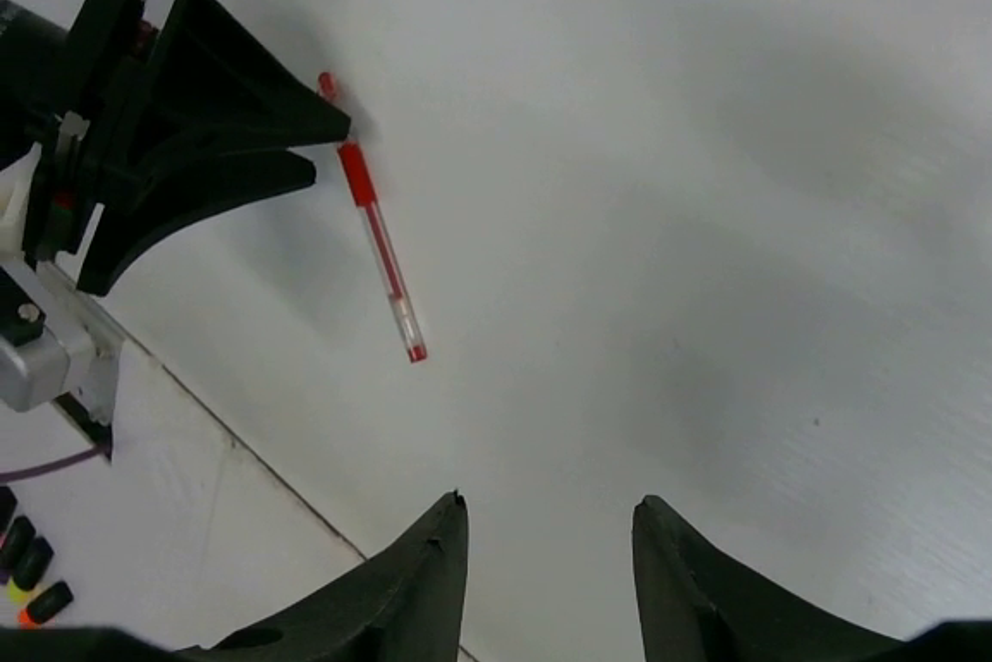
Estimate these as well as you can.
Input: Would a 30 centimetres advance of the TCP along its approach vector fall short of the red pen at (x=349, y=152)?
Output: nope
